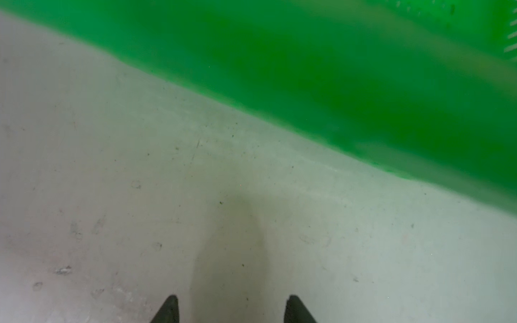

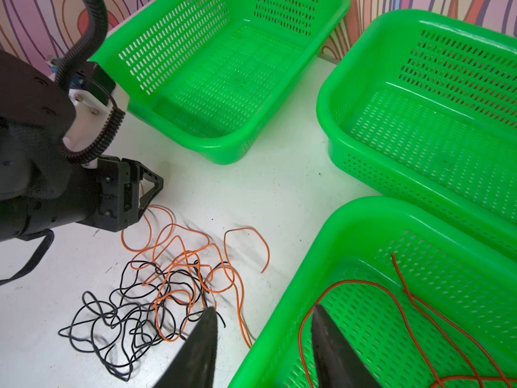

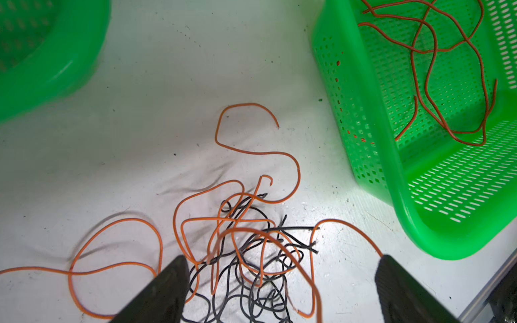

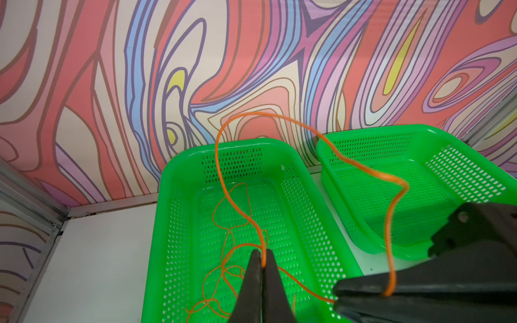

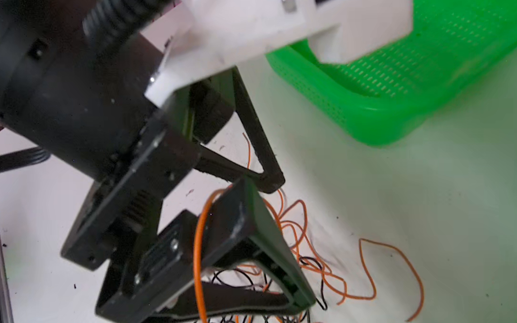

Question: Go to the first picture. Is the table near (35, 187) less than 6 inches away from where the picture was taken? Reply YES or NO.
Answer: YES

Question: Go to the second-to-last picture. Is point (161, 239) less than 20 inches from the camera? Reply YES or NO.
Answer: YES

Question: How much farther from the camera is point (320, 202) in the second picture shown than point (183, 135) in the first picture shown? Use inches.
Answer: 8 inches

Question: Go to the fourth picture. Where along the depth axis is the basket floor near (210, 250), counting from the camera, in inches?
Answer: 13 inches

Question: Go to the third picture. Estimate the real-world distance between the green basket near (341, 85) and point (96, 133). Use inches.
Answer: 8 inches

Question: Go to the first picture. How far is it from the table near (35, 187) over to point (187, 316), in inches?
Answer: 4 inches

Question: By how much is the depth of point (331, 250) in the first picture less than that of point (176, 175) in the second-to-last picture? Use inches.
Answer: 9 inches

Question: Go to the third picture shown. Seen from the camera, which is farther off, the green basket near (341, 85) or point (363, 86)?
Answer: the green basket near (341, 85)

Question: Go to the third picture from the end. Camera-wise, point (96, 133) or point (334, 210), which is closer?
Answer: point (96, 133)

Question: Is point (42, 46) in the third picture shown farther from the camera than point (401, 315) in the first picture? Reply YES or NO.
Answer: NO

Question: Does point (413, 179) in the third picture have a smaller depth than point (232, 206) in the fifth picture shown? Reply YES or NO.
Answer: NO

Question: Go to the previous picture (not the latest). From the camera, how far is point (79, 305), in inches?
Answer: 11 inches

